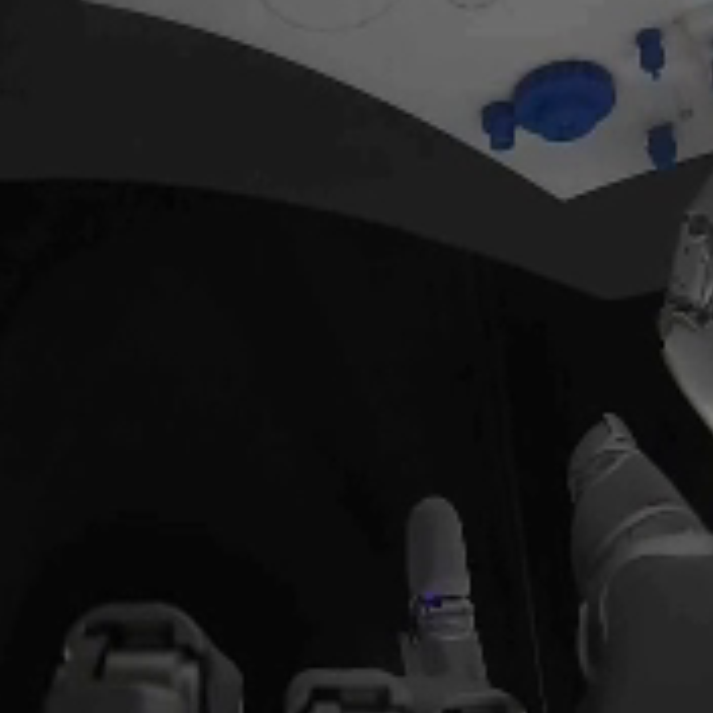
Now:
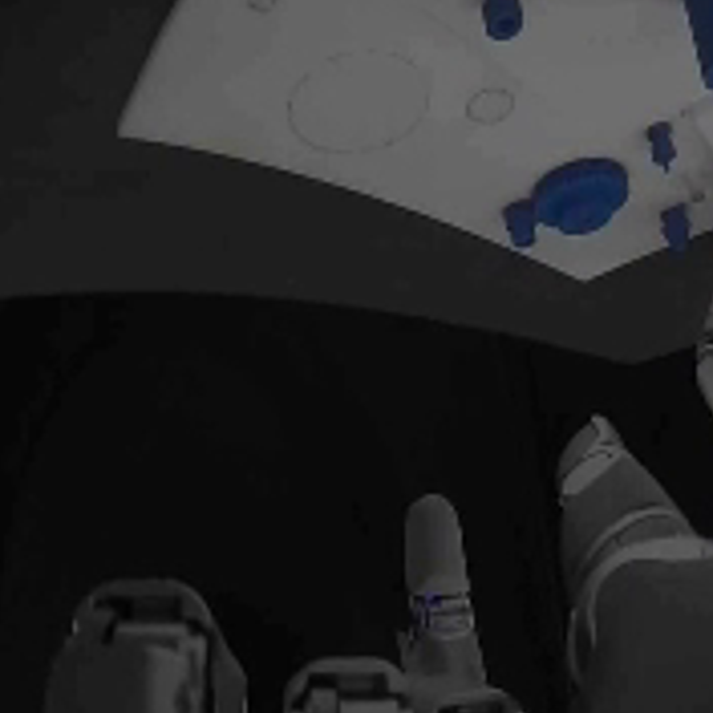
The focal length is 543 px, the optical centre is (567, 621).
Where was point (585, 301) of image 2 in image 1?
[562, 222]
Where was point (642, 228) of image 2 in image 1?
[626, 146]
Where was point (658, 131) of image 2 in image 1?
[648, 37]
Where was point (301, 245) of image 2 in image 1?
[268, 134]
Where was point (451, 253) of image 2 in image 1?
[425, 155]
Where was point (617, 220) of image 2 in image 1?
[601, 132]
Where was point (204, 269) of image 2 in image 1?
[166, 155]
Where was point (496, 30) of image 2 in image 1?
out of view
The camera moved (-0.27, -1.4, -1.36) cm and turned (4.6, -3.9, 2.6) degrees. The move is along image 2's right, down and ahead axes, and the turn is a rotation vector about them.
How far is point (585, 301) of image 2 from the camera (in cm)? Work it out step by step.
In image 1: (562, 222)
Lens distortion: too large to triangulate
Depth ≈ 52.8 cm
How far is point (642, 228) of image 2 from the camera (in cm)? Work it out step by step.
In image 1: (626, 146)
Lens distortion: too large to triangulate
Depth ≈ 37.8 cm
